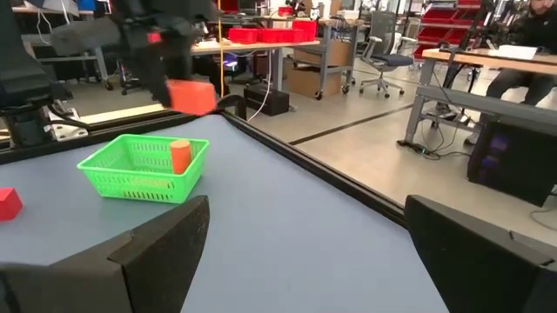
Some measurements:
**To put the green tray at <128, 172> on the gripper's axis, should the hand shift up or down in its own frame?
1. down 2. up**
1. down

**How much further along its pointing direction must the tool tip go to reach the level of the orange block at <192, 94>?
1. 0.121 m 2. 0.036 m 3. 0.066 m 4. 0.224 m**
4. 0.224 m

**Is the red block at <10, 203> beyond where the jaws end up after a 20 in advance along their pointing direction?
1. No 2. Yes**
1. No

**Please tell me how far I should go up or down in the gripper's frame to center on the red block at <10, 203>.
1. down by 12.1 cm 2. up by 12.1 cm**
1. down by 12.1 cm

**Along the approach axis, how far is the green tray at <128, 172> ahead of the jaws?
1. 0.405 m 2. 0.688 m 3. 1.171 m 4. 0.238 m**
4. 0.238 m

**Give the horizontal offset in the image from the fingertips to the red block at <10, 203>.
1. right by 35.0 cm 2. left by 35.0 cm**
2. left by 35.0 cm

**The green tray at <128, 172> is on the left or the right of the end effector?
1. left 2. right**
1. left

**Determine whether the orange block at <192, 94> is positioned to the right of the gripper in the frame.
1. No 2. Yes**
1. No

